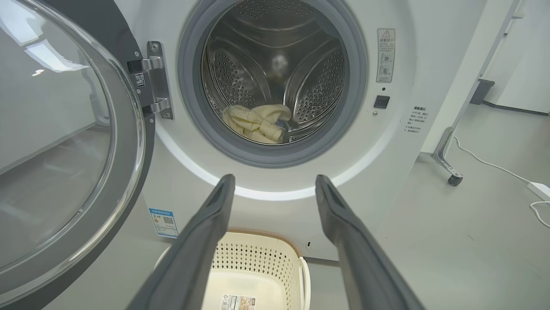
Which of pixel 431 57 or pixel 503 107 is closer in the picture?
pixel 431 57

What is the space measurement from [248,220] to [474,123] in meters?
2.393

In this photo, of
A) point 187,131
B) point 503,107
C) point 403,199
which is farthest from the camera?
point 503,107

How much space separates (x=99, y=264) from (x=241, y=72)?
26.36 inches

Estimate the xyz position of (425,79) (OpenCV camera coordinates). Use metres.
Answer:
(0.239, -0.113, 0.325)

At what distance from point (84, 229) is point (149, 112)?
20.4 cm

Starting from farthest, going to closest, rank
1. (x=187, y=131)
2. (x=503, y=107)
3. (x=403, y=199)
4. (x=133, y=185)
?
(x=503, y=107) → (x=403, y=199) → (x=187, y=131) → (x=133, y=185)

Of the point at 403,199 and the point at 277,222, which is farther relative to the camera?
the point at 403,199

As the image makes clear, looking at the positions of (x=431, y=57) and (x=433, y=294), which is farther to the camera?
(x=433, y=294)

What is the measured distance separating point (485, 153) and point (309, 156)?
5.293ft

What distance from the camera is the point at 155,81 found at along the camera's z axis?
1.209ft

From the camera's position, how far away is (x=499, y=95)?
243.6 centimetres

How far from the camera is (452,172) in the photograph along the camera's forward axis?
3.261 ft

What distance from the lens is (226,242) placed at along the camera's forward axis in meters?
0.517

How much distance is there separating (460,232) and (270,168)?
0.789 m

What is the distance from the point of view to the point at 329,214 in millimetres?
82

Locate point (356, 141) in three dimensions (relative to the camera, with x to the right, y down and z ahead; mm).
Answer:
(161, -18, 408)

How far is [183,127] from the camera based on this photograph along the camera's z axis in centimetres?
42.8

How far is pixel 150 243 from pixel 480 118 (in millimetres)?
2904

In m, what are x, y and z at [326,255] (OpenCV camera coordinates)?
(0.144, 0.287, 0.571)

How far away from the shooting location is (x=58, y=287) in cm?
26.6

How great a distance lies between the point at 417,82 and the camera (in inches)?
12.93

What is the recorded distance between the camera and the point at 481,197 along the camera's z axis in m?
0.928
